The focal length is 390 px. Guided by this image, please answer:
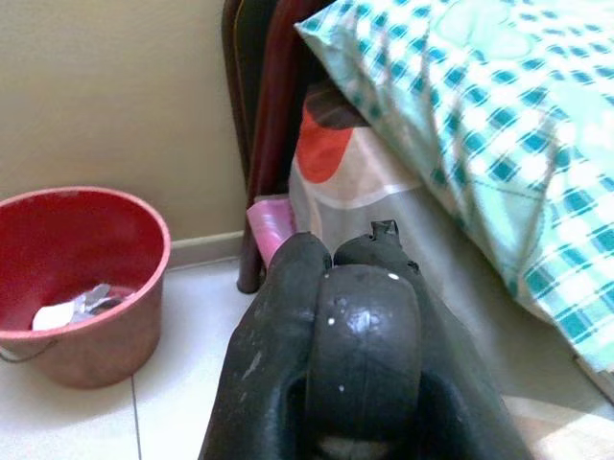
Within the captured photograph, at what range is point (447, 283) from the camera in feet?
1.038

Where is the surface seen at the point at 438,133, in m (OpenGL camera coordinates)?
(0.099, 0.069, -0.299)

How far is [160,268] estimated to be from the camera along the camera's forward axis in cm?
57.3

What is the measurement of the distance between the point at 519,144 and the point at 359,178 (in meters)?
0.161

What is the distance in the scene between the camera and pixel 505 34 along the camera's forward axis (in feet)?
1.071

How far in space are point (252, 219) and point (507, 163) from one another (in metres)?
0.409

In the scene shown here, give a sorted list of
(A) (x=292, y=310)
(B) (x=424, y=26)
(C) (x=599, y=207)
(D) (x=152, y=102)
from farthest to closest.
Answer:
(D) (x=152, y=102), (B) (x=424, y=26), (C) (x=599, y=207), (A) (x=292, y=310)

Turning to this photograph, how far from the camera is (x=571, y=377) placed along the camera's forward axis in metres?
0.274

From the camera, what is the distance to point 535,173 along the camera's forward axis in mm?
255

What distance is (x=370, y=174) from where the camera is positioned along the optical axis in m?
0.385

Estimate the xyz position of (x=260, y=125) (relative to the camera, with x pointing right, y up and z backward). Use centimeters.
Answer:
(-6.8, 13.9, -54.7)

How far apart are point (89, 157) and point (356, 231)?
0.464 meters

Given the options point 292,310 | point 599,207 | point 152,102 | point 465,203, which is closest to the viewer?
point 292,310

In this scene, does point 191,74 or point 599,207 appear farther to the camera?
point 191,74

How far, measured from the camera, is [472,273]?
308 mm

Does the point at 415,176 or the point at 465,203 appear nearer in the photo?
the point at 465,203

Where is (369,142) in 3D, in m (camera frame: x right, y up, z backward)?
(0.061, 0.083, -0.395)

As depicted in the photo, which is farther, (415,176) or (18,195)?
(18,195)

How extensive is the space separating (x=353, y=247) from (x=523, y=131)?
239 mm

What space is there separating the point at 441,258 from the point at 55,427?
26.89 inches

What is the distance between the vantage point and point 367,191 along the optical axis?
0.386 metres

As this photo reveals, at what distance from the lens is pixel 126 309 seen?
537 mm

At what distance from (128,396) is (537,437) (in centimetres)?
65.7
